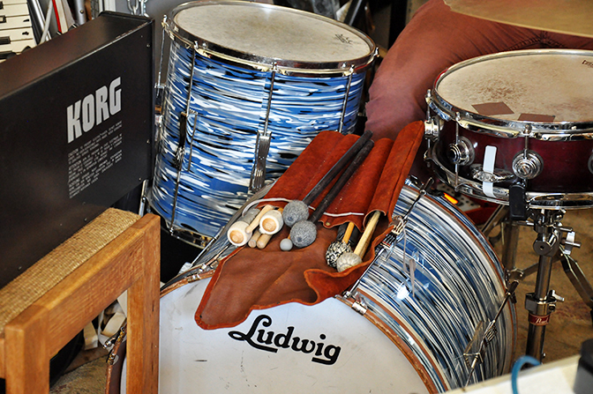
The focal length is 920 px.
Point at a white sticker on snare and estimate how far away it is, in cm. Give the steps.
Pixel: (489, 169)
Edge pixels: (488, 196), (490, 145)
Apparent size = √((490 − 488)² + (196 − 145)²) = 51 px
Real size ≈ 9.3 cm
Distance = focal length × real size ÷ apparent size = 920 × 9.3 ÷ 51 = 167.8 cm
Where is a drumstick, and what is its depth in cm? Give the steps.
Pixel: (308, 226)
Edge pixels: (295, 245), (371, 141)
Apparent size = √((371 − 295)² + (245 − 141)²) = 129 px
Real size ≈ 21.7 cm
Distance = focal length × real size ÷ apparent size = 920 × 21.7 ÷ 129 = 154.8 cm
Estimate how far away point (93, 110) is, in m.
1.355
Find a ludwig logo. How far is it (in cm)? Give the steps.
Pixel: (286, 341)
Edge pixels: (228, 332), (339, 355)
Apparent size = √((339 − 228)² + (355 − 332)²) = 113 px
Real size ≈ 18.3 cm
Distance = focal length × real size ÷ apparent size = 920 × 18.3 ÷ 113 = 149.0 cm
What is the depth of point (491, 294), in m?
1.698
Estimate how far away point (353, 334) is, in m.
1.463
